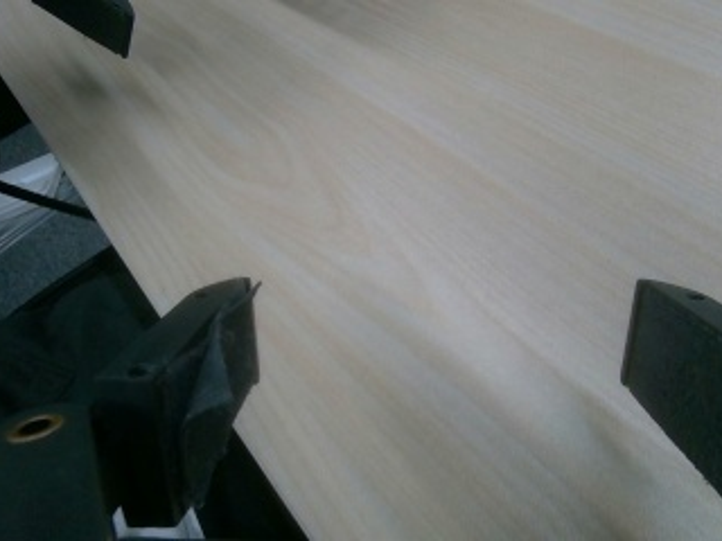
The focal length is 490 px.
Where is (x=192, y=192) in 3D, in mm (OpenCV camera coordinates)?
(-65, -30, 195)

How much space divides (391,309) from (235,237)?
66 millimetres

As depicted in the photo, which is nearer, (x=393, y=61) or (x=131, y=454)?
(x=131, y=454)

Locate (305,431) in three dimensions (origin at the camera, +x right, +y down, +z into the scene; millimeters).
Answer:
(-15, 44, 134)

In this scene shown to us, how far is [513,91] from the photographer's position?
17.9 centimetres

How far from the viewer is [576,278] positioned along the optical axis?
0.135 m

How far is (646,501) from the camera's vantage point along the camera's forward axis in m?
0.104

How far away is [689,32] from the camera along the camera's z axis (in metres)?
0.171

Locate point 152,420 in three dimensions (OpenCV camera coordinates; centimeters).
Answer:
(-2.6, 1.9, 6.4)

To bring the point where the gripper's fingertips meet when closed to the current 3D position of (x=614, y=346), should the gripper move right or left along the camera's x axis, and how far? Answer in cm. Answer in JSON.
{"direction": "right", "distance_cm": 5.0}

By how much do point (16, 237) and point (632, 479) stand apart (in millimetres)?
1479

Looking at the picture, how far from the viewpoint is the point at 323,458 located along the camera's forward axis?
0.421 ft

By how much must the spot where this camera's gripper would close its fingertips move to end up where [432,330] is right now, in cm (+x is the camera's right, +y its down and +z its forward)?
(0.4, 1.1, 2.8)

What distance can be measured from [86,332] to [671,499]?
31.3cm

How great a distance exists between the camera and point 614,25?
18.3cm

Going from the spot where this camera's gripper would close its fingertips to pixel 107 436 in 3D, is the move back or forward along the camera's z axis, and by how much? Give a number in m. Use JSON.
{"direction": "back", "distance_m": 0.046}

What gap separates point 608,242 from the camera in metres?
0.139

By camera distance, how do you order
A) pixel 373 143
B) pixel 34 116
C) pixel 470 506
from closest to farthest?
1. pixel 470 506
2. pixel 373 143
3. pixel 34 116

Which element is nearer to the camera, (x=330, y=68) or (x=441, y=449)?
(x=441, y=449)

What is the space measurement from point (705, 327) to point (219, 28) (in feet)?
0.837

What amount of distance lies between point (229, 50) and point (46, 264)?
1.167 meters

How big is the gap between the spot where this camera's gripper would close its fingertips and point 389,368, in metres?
0.034

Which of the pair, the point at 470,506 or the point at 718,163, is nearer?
the point at 470,506

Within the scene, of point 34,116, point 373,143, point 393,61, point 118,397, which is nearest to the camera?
point 118,397

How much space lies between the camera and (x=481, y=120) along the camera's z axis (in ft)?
0.575

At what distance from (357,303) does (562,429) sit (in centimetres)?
6.7

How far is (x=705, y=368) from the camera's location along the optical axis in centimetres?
7.1
